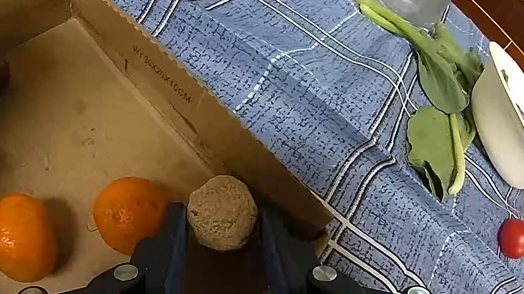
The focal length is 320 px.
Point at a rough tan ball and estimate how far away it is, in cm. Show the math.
Location: (223, 213)
Endpoints: (206, 182), (240, 249)
Span in the image = √((240 - 206)² + (249 - 182)²) = 75 px
Actual span ≈ 2.9 cm
Distance from the camera = focal length · actual span / span in the image = 320 · 2.9 / 75 = 12.4 cm
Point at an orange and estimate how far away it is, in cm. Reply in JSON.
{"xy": [127, 213], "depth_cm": 10.8}
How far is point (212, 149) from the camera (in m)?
0.140
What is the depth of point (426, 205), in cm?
15.7
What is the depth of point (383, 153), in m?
0.158
